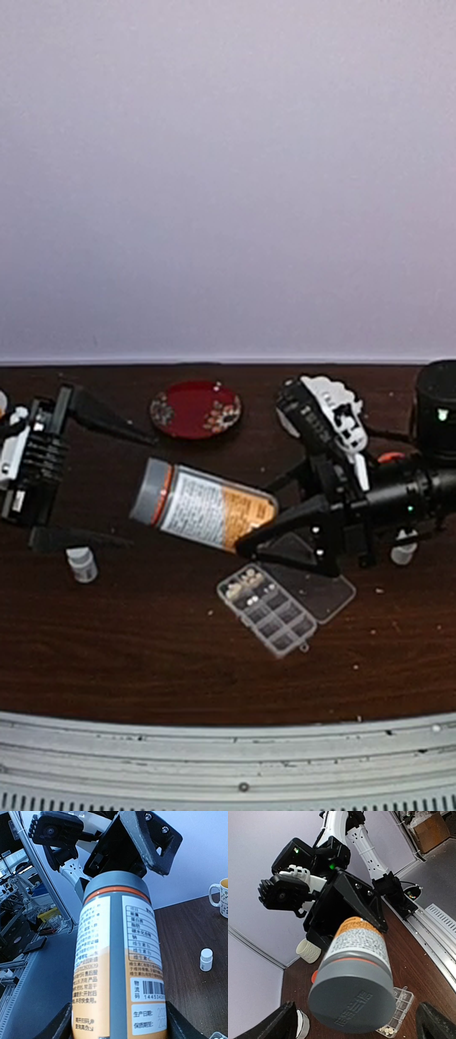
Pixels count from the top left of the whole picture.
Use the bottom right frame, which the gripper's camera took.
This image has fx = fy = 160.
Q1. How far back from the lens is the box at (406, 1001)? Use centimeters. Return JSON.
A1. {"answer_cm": 35}

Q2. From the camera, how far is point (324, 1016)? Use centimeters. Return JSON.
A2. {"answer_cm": 9}

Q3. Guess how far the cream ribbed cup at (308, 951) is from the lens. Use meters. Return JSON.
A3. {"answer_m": 0.72}

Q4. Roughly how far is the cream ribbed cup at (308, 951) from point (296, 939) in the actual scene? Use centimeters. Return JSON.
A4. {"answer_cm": 21}

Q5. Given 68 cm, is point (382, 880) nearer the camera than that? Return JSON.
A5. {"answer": true}

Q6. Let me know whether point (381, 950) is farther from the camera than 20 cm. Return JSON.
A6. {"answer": false}

